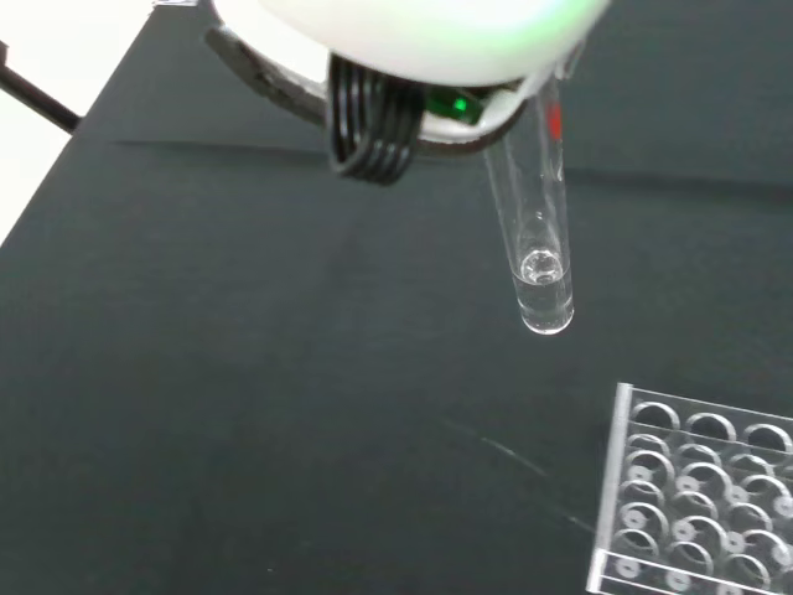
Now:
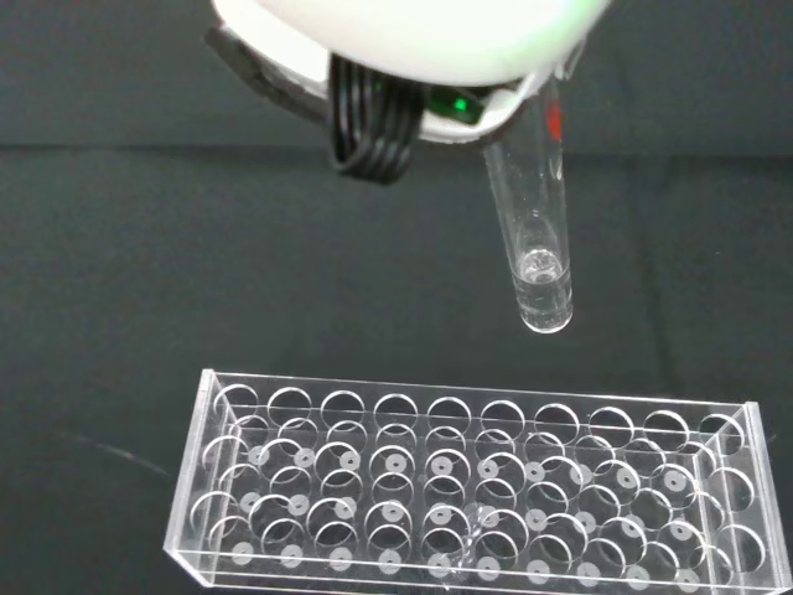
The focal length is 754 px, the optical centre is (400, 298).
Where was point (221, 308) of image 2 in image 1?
[596, 326]
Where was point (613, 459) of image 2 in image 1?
out of view
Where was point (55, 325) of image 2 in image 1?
[442, 325]
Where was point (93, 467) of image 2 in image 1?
[481, 461]
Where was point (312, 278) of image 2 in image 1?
[690, 306]
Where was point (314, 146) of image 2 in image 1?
[687, 175]
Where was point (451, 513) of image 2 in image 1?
out of view
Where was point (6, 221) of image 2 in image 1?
[397, 228]
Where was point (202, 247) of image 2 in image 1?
[575, 266]
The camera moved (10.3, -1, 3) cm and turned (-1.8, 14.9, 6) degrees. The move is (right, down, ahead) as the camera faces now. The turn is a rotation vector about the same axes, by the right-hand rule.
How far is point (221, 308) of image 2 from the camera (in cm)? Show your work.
Match in image 1: (596, 326)
Lens distortion: small
With the camera's turn undone = (596, 326) rotated by (1.8, -14.9, -6) degrees = (397, 292)
Disparity in x = 397 - 221 = 176 px
Pixels from centre = 397 - 400 = -3 px
Depth = (focal length * move right - pixels from centre * move ahead) / disparity = (754 * 10.3 - (-3) * 3) / 176 = (7766.2 - (-9)) / 176 = 7775.2 / 176 = 44.2 cm
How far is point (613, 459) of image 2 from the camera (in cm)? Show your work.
Match in image 1: out of view, so can't triangulate
Depth ~ 39.5 cm
